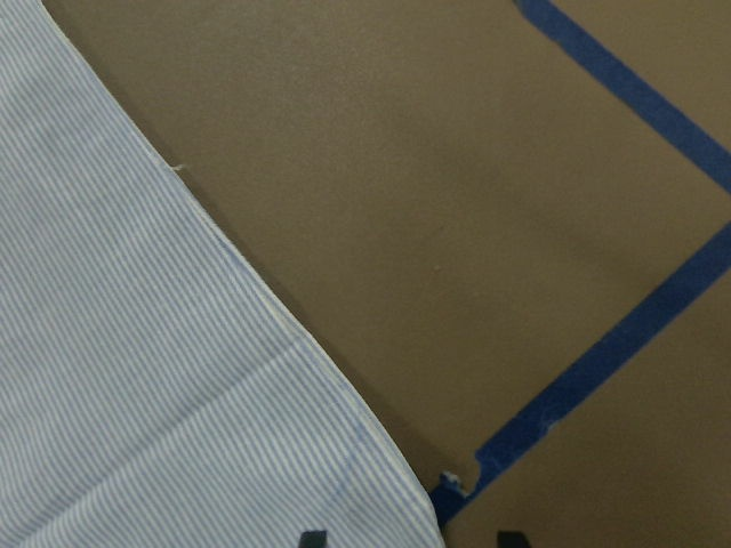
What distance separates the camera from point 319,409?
173mm

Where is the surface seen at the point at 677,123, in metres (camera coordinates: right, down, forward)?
(0.101, -0.048, 0.171)

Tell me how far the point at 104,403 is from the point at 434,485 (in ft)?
0.38

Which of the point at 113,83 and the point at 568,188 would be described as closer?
the point at 568,188

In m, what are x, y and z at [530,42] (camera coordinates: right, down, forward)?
(0.057, -0.080, 0.185)

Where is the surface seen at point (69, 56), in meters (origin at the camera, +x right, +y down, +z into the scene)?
(-0.123, -0.089, 0.217)

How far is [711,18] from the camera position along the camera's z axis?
17.5 cm

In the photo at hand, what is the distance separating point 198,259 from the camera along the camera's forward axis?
19.2 cm

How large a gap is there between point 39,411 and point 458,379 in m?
0.15

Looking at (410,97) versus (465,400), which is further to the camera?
(410,97)

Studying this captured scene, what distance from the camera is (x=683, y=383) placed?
0.16 m

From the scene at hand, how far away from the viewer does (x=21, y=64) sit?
22.0 centimetres

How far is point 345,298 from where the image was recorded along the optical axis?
0.596 ft

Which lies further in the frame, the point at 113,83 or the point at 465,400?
the point at 113,83

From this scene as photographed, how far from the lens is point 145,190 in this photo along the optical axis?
7.86 inches

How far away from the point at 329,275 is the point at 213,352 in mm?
49

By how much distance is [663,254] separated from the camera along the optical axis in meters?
0.17

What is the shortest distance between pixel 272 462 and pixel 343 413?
0.092 ft

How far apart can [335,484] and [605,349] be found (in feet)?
0.31

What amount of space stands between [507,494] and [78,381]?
152 millimetres

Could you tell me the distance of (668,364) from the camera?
0.525ft
